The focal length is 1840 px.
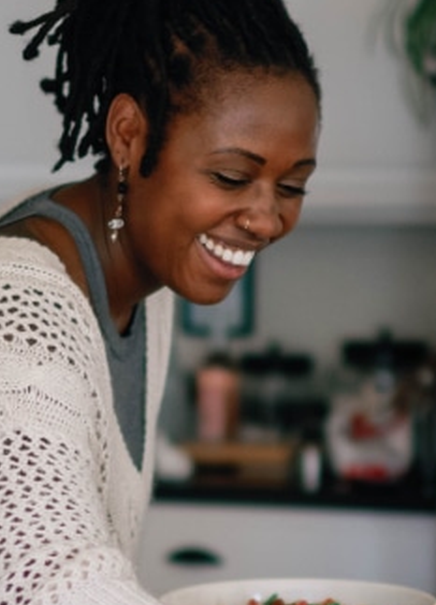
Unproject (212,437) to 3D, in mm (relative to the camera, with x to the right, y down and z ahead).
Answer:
(-12, 289, 3946)

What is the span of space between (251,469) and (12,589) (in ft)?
8.25

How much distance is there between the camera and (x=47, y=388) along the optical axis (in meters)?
1.42

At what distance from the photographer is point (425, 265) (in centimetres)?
403

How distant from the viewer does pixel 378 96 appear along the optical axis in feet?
12.0

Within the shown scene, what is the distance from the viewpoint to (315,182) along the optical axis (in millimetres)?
3666

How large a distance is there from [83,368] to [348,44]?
226 centimetres

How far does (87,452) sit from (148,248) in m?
0.32

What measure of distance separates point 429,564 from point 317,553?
22 centimetres

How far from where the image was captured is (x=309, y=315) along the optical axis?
13.4 feet

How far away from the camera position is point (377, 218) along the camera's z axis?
3.73 meters

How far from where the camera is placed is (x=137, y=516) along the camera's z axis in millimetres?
1829

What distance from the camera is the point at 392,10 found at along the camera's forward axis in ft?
11.9

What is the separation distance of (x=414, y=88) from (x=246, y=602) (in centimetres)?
201

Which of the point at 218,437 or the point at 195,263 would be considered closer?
the point at 195,263

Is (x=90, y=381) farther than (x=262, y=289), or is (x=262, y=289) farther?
(x=262, y=289)

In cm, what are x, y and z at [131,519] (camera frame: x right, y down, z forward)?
(-8, 21, 181)

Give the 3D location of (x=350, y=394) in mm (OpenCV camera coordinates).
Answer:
(281, 194, 3904)

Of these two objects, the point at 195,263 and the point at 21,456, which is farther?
the point at 195,263

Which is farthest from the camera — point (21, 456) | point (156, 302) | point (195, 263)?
point (156, 302)

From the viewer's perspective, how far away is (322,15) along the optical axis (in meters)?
3.66

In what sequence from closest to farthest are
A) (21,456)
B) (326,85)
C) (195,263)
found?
(21,456)
(195,263)
(326,85)

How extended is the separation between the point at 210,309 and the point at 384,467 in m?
0.60
